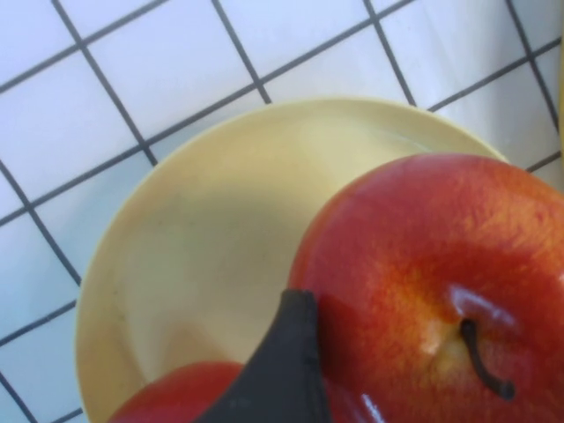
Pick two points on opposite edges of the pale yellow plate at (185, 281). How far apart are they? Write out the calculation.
True size ≈ 16.7 cm
Opposite edges: (77, 360), (402, 106)
Size in pixels = sqrt((402 - 77)^2 + (360 - 106)^2) = 412 px
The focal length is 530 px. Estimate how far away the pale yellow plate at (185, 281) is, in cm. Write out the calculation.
Distance = focal length * true size / size in pixels = 530 * 16.7 / 412 = 21.5 cm
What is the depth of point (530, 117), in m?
0.221
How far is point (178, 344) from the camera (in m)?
0.230
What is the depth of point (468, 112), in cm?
22.0
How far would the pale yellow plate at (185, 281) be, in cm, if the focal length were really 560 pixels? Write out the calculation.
Distance = focal length * true size / size in pixels = 560 * 16.7 / 412 = 22.7 cm
